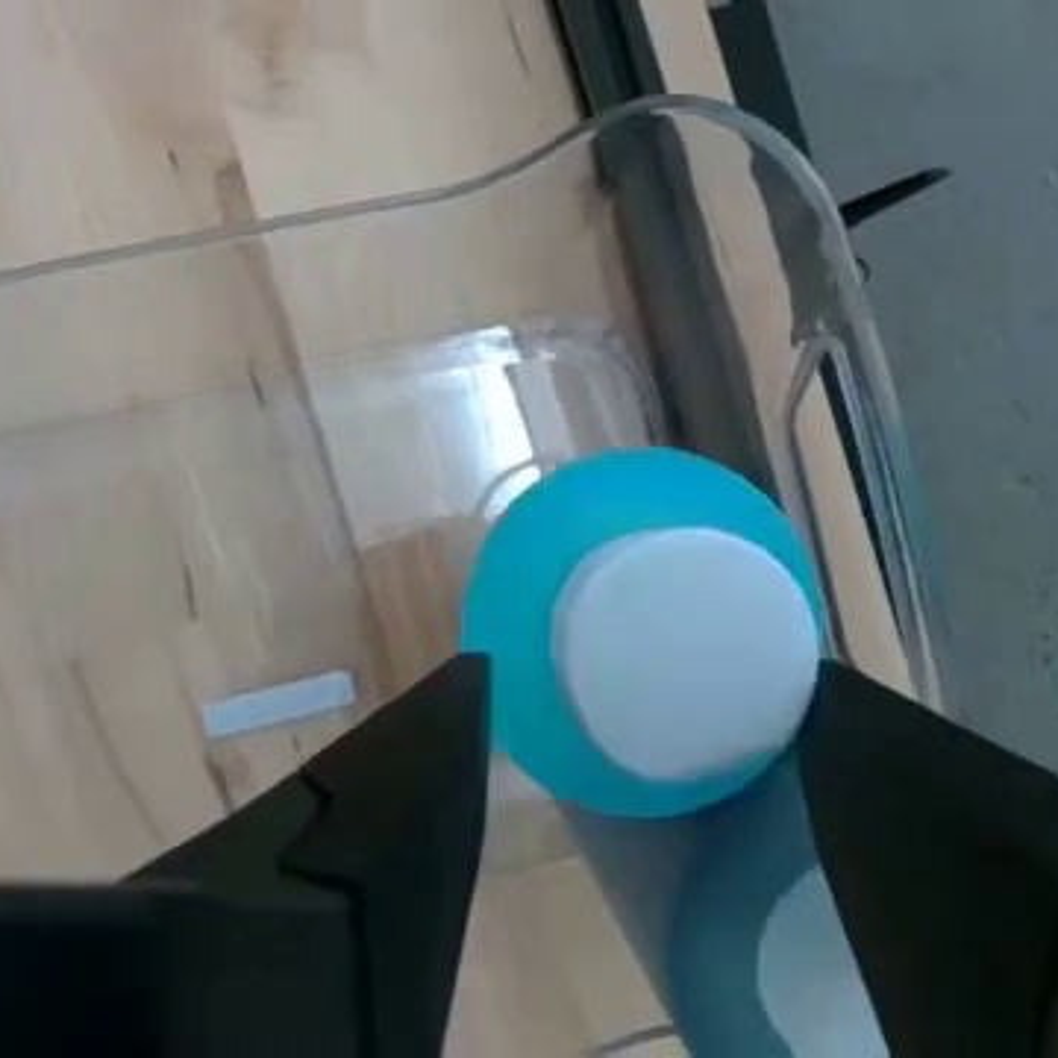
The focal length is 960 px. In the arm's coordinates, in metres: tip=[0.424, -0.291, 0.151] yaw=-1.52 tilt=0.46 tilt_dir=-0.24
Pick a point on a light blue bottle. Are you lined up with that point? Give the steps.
Light blue bottle: at (645, 630)
Going straight down, the gripper lands at: (647, 696)
Offset right in the picture: about -0.004 m
Offset up in the picture: about 0.008 m
Picture right, in the arm's axes = (cos(yaw), sin(yaw)) = (cos(-1.52), sin(-1.52)) = (0.051, -0.999)
Picture up, in the arm's axes = (-sin(yaw), cos(yaw)) = (0.999, 0.051)
Move = offset right * picture right + offset up * picture up = -0.004 * (0.051, -0.999) + 0.008 * (0.999, 0.051) = (0.008, 0.004) m
Goal = tip + move = (0.424, -0.291) + (0.008, 0.004) = (0.432, -0.287) m
Distance to move = sqrt(0.008^2 + 0.004^2) = 0.009 m
Lined up (within 0.02 m)? 0.009 < 0.02, so yes
